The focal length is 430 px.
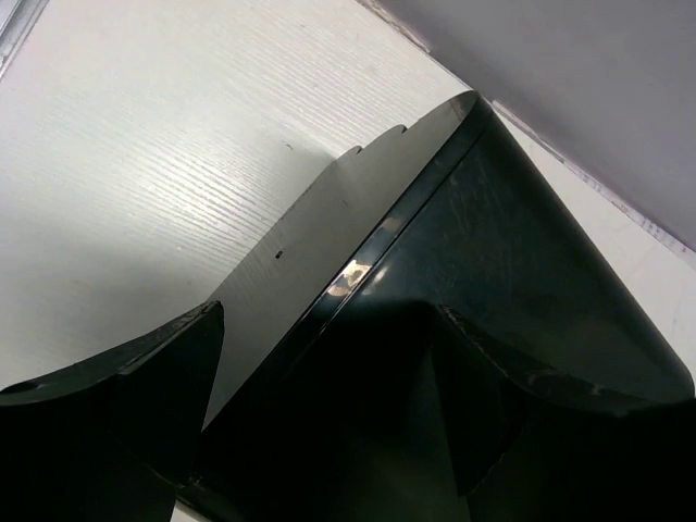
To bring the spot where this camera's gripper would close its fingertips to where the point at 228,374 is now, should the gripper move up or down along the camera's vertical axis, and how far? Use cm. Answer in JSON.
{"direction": "down", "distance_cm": 2.0}

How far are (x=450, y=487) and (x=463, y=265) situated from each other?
0.084 m

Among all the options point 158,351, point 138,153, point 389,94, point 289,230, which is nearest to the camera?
point 158,351

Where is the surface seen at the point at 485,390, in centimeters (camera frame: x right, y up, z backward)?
(3.1, -2.7, -9.1)

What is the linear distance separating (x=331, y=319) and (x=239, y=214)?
7.58 inches

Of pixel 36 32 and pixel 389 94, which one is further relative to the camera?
pixel 389 94

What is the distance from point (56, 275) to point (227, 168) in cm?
13.0

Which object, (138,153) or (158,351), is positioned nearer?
(158,351)

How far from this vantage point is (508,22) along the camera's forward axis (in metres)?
0.308

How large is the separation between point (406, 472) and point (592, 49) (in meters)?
0.312

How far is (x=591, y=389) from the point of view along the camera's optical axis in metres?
0.077

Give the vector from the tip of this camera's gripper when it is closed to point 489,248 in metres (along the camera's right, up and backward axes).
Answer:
(0.060, 0.023, -0.006)

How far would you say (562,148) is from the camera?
1.377 ft

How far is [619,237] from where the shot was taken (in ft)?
1.452

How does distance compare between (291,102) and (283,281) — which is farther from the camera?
(291,102)

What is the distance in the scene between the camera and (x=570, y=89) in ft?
1.135

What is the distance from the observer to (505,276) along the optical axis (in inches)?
6.28

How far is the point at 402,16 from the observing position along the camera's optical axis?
0.341 m

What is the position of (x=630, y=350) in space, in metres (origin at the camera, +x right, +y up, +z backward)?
(0.129, -0.038, -0.188)

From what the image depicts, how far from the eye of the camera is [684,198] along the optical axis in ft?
1.373

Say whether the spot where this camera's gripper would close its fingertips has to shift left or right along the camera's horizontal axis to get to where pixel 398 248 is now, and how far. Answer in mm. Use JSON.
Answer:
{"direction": "right", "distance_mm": 25}

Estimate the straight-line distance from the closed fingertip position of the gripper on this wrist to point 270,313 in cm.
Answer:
2.4

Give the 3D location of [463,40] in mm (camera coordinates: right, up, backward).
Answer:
(101, 183, -345)

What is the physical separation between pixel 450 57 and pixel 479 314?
0.942 ft

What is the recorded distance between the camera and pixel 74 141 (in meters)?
0.268

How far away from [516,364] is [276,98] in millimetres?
276

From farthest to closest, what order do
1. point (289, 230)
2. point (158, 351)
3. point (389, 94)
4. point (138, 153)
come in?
point (389, 94)
point (138, 153)
point (289, 230)
point (158, 351)
